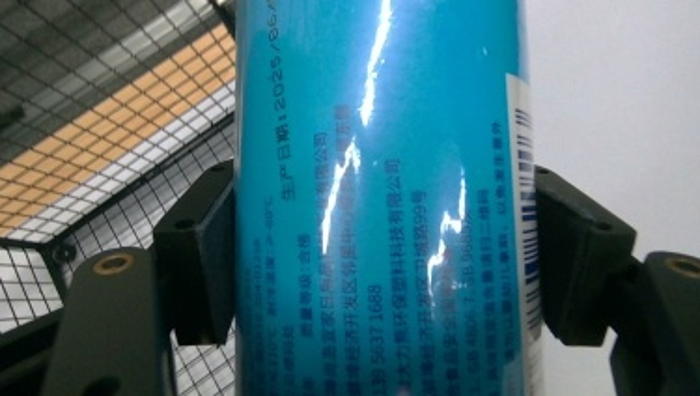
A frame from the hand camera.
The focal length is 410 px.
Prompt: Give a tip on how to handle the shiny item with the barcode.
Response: Grip it evenly from both sides with gentle pressure so the glossy surface doesn't slip or dent.

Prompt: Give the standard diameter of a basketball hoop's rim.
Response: 18 inches (about 46 cm)

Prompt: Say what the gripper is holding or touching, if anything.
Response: It is holding a shiny blue cylindrical item with Chinese text on it.

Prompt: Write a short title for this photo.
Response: Close-up of a printed label

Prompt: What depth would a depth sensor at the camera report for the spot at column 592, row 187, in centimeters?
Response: 26.7

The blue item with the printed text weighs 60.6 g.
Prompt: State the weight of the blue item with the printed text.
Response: The blue item weighs 60.6 g.

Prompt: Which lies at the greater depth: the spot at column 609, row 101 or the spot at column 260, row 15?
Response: spot at column 609, row 101

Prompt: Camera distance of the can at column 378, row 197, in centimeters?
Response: 6.7

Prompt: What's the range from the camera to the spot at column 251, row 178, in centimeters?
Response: 7.5

